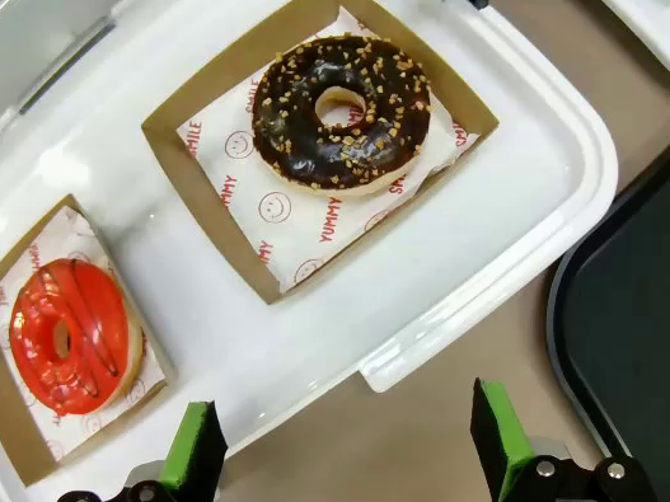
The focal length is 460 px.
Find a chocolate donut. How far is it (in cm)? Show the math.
Position in the image: (355, 159)
Endpoints: (253, 115), (429, 115)
Apparent size = 429 − 253 = 176 px
True size ≈ 8.9 cm
Depth = focal length × true size / apparent size = 460 × 8.9 / 176 = 23.3 cm
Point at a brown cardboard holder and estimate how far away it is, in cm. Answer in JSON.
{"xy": [296, 20], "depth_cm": 24.3}
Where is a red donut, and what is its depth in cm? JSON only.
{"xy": [75, 338], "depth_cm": 23.2}
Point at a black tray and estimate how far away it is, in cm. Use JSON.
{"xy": [629, 309], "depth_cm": 20.7}
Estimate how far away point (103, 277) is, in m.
0.239
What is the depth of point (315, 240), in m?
0.241
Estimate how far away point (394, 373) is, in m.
0.210
